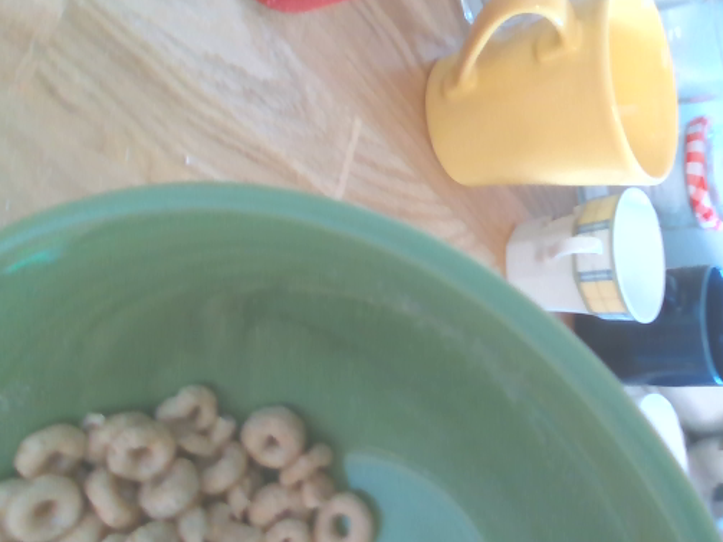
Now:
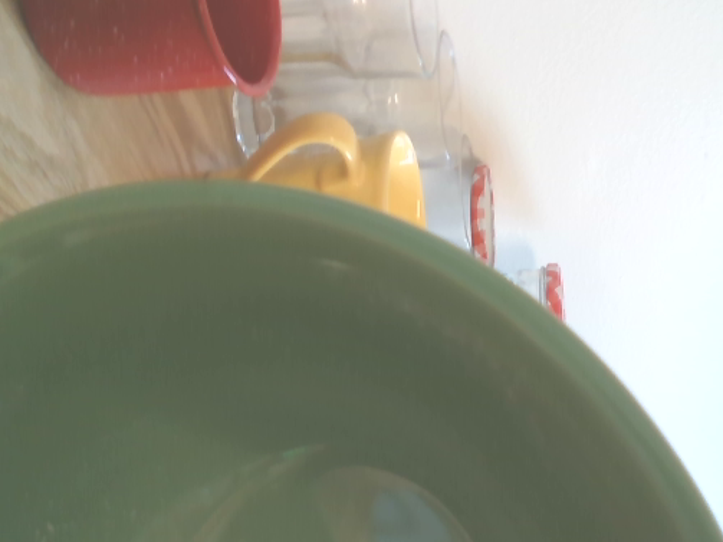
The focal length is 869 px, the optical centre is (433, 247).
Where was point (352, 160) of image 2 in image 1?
[564, 25]
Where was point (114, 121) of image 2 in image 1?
[325, 31]
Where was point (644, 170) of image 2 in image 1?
out of view
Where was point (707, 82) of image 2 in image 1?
out of view
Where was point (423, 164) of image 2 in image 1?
[664, 5]
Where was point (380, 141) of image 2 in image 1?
out of view
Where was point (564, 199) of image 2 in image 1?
out of view
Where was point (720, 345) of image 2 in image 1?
out of view
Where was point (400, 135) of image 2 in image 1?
out of view
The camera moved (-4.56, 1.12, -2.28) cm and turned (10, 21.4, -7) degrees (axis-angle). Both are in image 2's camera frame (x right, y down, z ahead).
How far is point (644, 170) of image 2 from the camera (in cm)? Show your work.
Same point in image 1: out of view, so can't triangulate
Depth by eye ~ 64.6 cm
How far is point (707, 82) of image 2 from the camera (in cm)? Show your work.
Same point in image 1: out of view, so can't triangulate
Depth by eye ~ 60.8 cm
